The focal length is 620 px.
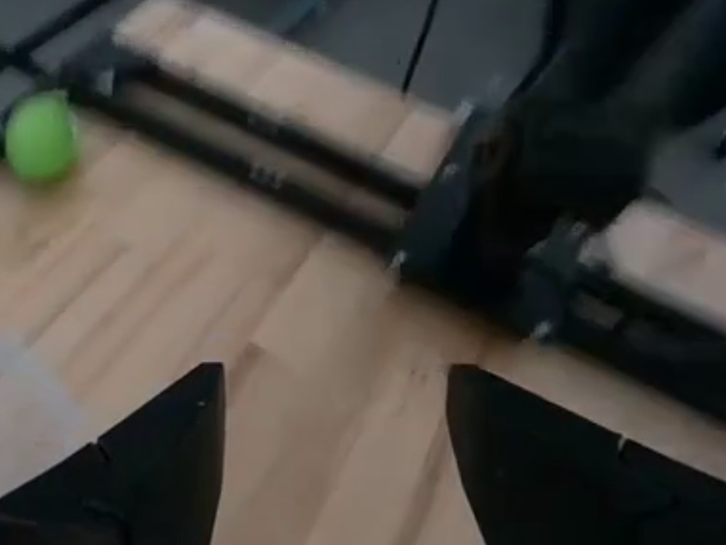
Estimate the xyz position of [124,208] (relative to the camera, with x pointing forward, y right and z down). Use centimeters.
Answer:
(44.5, -17.8, -4.8)

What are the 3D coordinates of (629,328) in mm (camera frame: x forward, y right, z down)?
(451, 182, 39)

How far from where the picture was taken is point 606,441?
3.07 inches

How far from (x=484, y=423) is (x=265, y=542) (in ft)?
0.906

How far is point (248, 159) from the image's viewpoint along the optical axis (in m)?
0.483

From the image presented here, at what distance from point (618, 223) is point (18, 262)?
47.0cm

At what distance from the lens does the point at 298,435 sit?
0.369 m

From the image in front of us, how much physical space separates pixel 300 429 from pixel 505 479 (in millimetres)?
299

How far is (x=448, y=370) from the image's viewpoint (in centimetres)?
42.2

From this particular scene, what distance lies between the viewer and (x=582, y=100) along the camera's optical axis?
350 mm

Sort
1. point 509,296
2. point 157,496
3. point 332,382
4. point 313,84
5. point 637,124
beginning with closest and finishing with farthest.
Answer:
point 157,496, point 637,124, point 332,382, point 509,296, point 313,84

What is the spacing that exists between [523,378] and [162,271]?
0.257 meters

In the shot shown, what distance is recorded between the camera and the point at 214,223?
45.4cm

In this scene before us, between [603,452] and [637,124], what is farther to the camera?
[637,124]

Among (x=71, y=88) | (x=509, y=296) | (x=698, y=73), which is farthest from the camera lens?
(x=71, y=88)

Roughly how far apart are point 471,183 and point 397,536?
219 mm

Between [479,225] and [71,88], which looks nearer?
[479,225]

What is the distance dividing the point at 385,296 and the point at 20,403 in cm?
25.0

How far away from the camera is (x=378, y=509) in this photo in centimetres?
35.4

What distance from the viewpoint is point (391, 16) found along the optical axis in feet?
6.932

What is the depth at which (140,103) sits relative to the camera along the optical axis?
1.656 feet

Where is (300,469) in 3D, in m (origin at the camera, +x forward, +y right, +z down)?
(0.356, -0.037, 0.116)

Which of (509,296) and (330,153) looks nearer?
(509,296)
